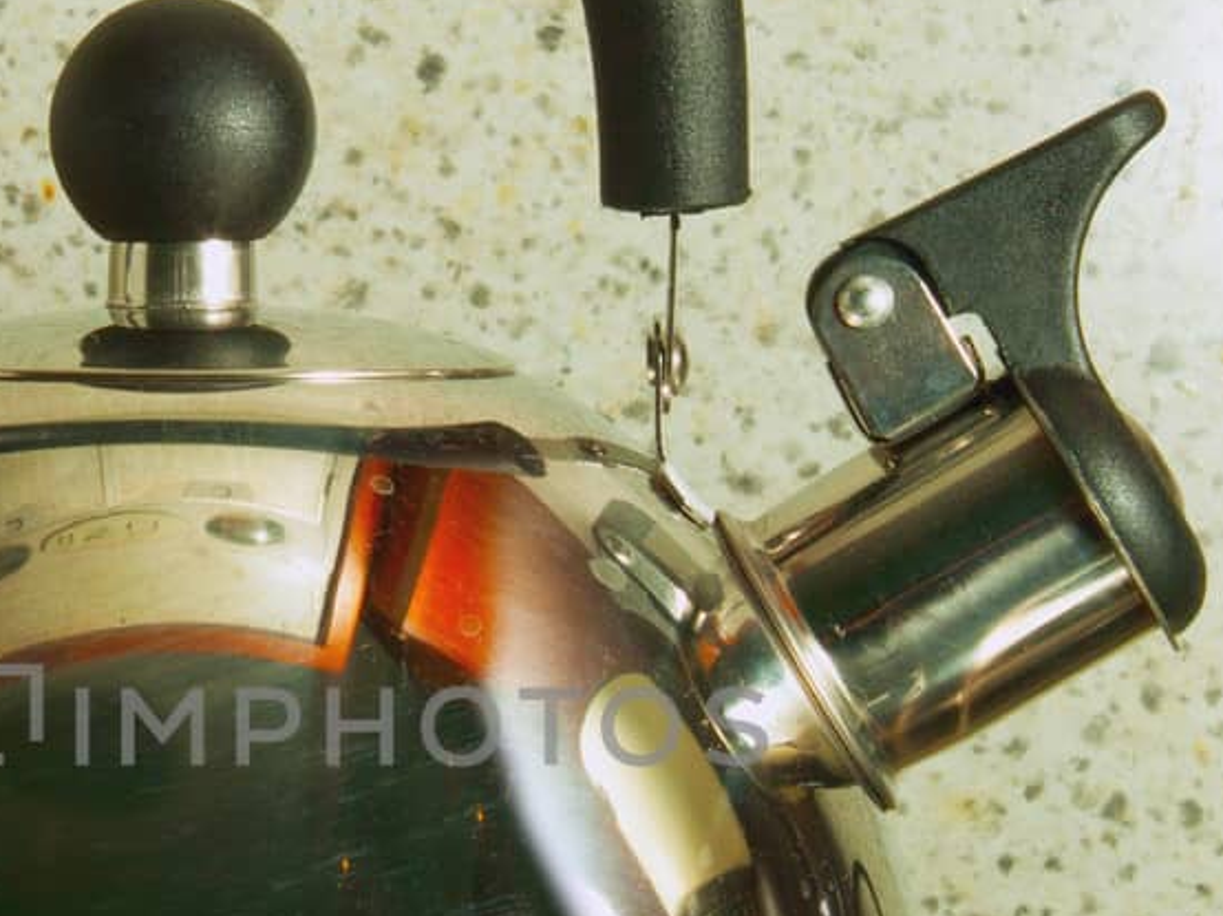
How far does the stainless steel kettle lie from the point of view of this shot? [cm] 58.3
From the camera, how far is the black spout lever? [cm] 63.1
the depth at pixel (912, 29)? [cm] 76.3
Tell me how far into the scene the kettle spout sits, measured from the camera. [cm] 62.5
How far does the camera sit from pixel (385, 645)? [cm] 59.2
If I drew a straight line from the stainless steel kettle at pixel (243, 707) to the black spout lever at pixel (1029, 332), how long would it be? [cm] 12.0
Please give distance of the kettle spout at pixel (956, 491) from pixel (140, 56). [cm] 11.5
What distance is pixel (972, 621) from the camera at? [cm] 62.5
